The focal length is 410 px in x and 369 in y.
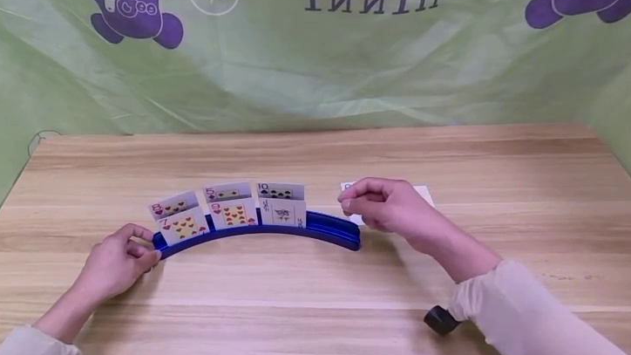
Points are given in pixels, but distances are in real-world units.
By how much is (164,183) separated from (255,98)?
0.224 metres

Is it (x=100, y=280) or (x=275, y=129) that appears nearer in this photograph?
(x=100, y=280)

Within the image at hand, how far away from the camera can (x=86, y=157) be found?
0.700m

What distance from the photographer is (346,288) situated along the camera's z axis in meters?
0.562

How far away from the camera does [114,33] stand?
55.0 cm

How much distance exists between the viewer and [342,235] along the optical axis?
590mm

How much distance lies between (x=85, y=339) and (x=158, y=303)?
0.100 metres

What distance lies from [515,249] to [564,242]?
0.224ft

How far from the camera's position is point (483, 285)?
17.42 inches

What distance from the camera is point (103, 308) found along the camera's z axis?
0.528 metres

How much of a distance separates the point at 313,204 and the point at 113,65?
407 mm

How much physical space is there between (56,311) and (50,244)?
8.29 inches

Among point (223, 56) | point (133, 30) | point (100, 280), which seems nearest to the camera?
point (100, 280)

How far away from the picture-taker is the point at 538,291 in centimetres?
43.1

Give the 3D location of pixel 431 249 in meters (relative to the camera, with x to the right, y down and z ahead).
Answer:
(0.125, 0.086, 0.485)

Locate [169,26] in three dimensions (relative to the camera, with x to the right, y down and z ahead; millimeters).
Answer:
(-210, -242, 546)

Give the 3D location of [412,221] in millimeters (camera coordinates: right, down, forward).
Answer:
(104, 52, 477)

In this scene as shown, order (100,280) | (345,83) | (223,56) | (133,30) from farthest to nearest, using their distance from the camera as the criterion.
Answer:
(345,83) → (223,56) → (133,30) → (100,280)

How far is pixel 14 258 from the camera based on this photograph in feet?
1.841

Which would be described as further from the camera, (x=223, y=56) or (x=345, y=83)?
(x=345, y=83)

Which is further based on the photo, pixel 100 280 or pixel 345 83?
pixel 345 83

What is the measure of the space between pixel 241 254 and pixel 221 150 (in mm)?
233

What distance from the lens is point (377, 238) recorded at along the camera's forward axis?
61.9 centimetres
